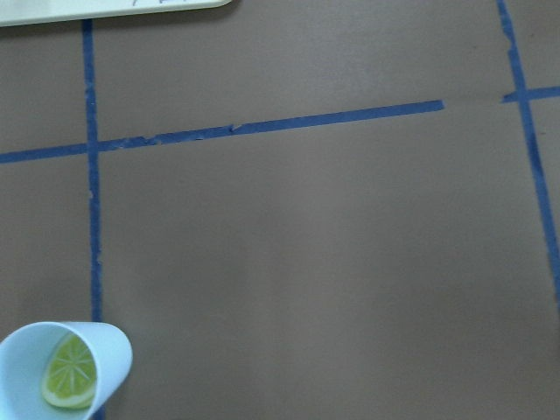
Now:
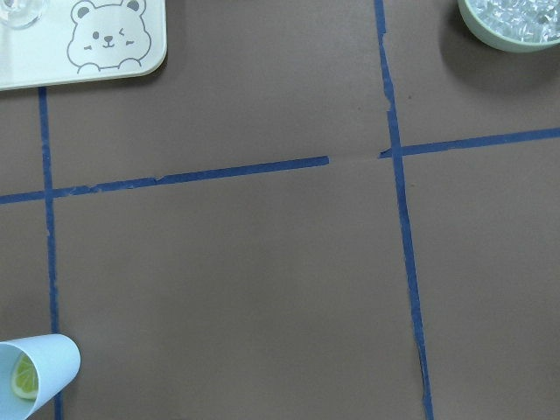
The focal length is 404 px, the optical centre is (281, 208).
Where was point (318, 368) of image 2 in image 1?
[446, 357]
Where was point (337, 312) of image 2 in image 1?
[464, 286]
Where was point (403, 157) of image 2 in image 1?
[530, 102]
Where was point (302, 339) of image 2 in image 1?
[422, 320]
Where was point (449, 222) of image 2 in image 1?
out of view
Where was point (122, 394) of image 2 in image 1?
[189, 400]
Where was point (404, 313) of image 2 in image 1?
[547, 285]
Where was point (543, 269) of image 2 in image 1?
out of view
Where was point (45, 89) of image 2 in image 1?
[90, 23]
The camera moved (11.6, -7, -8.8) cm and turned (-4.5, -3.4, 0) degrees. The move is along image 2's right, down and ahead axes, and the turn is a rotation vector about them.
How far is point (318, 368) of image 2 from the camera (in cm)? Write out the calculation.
Same point in image 1: (446, 357)
Lens distortion: small
Without the rotation = (446, 357) rotated by (4.5, 3.4, 0) degrees = (470, 325)
Shift in x = 470 - 318 = 152 px
Pixels from centre = 470 - 281 = 189 px
Depth = (focal length * move right - pixels from centre * move ahead) / shift = (404 * 11.6 - 189 * (-8.8)) / 152 = (4686.4 - (-1663.2)) / 152 = 6349.6 / 152 = 41.8 cm
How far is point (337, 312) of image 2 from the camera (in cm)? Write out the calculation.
Same point in image 1: (464, 286)
Lens distortion: small
Without the rotation = (464, 286) rotated by (4.5, 3.4, 0) degrees = (491, 255)
Shift in x = 491 - 337 = 154 px
Pixels from centre = 491 - 281 = 210 px
Depth = (focal length * move right - pixels from centre * move ahead) / shift = (404 * 11.6 - 210 * (-8.8)) / 154 = (4686.4 - (-1848)) / 154 = 6534.4 / 154 = 42.4 cm
